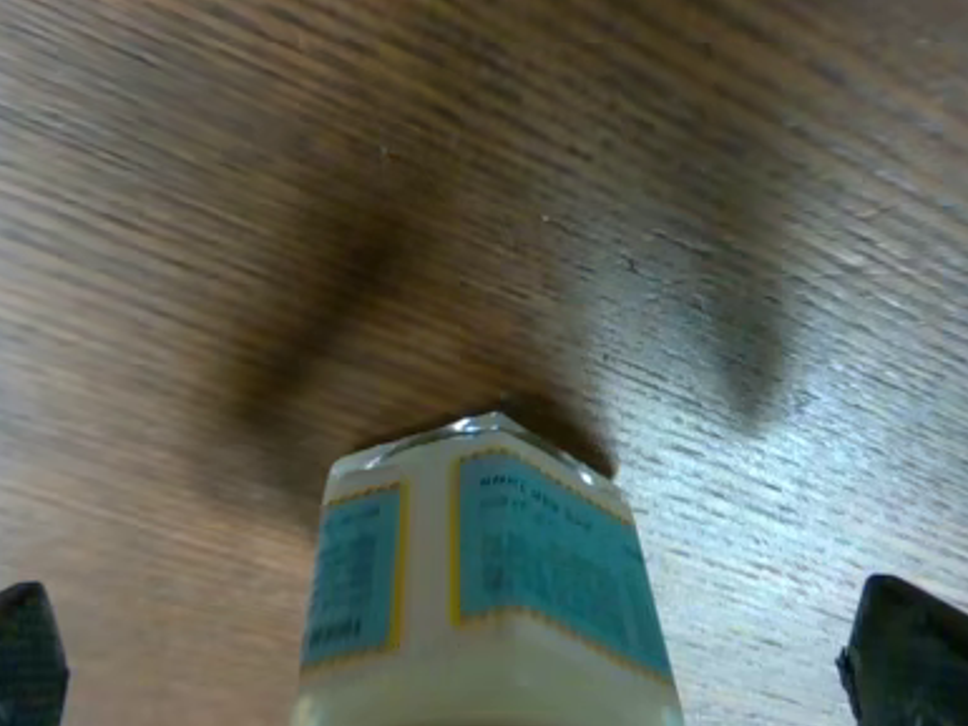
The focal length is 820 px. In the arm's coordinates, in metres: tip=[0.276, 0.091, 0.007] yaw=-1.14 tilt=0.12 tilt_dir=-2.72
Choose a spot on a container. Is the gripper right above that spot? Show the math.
Container: pixel (486, 677)
Going straight down, the gripper lands at: (458, 504)
Error right in the picture ≈ 0.003 m
Error up in the picture ≈ 0.015 m, ignoring height (the point only appears below the landing spot because of the viewpoint)
Picture right, in the arm's axes = (cos(yaw), sin(yaw)) = (cos(-1.14), sin(-1.14)) = (0.418, -0.909)
Picture up, in the arm's axes = (-sin(yaw), cos(yaw)) = (0.909, 0.418)
Move = error right × picture right + error up × picture up = 0.003 × (0.418, -0.909) + 0.015 × (0.909, 0.418) = (0.015, 0.004) m
Target = tip + move = (0.276, 0.091) + (0.015, 0.004) = (0.291, 0.095) m
Length of the move = √(0.015² + 0.004²) = 0.016 m
Lined up (within 0.02 m)? 0.016 < 0.02, so yes
